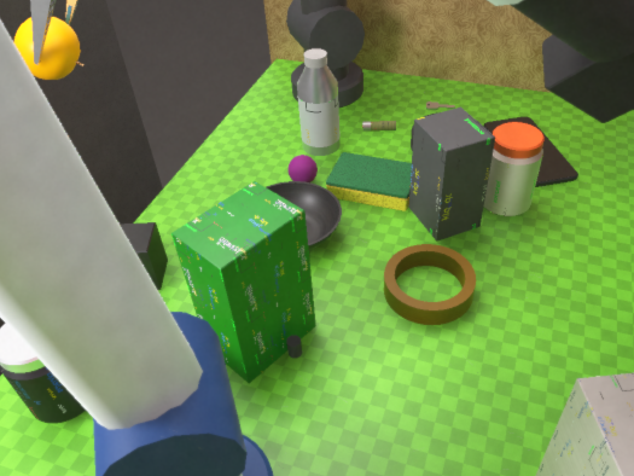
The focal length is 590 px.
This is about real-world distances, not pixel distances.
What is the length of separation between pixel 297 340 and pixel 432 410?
14.6 centimetres

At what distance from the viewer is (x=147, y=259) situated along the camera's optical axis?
64.2cm

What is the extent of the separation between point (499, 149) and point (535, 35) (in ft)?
1.070

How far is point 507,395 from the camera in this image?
54.9 cm

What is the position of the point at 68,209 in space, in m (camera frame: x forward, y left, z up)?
(0.244, 0.101, 0.012)

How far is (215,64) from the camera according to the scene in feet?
8.776

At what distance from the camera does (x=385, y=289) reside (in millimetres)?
636

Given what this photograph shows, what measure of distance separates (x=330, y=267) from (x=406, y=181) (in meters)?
0.160

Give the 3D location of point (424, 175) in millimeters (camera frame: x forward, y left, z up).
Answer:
(685, -125, 73)

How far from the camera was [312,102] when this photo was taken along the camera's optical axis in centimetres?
79.4

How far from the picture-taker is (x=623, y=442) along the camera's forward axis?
336mm

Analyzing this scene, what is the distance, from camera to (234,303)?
1.645 ft

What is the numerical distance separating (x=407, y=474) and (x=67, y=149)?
1.288 ft

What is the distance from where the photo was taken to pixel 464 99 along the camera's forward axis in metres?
0.945

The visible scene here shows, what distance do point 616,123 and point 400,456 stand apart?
2.073ft

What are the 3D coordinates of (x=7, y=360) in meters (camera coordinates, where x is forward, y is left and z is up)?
(0.496, 0.255, -0.101)

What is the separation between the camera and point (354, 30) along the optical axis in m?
0.878
